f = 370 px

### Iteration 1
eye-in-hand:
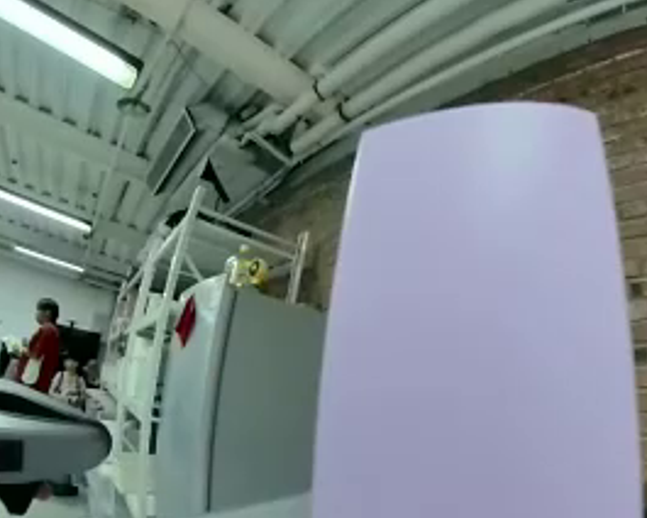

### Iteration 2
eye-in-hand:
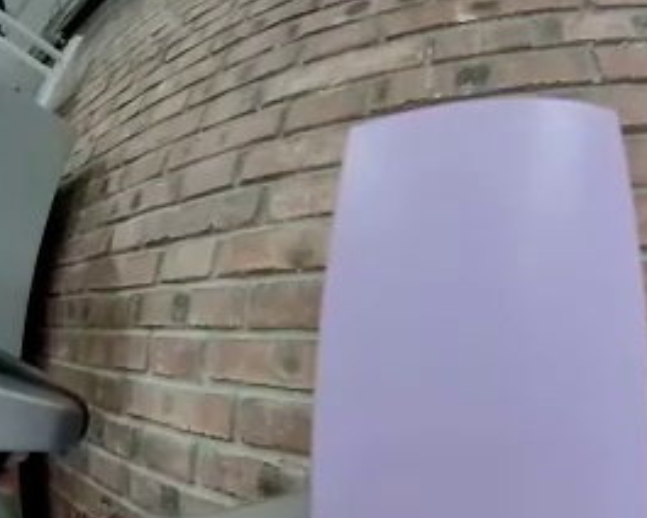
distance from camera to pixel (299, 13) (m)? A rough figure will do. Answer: 0.6 m
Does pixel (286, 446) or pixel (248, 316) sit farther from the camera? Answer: pixel (248, 316)
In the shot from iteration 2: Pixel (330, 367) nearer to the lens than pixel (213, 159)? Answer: yes
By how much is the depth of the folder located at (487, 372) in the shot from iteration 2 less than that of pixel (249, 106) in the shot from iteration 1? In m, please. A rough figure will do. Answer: 2.6 m
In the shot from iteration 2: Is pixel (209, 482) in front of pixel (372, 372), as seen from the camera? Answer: no
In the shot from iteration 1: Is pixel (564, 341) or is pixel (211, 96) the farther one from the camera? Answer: pixel (211, 96)
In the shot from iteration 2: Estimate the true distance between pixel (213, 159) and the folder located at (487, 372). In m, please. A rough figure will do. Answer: 0.5 m
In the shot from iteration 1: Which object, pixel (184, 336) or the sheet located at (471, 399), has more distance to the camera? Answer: pixel (184, 336)
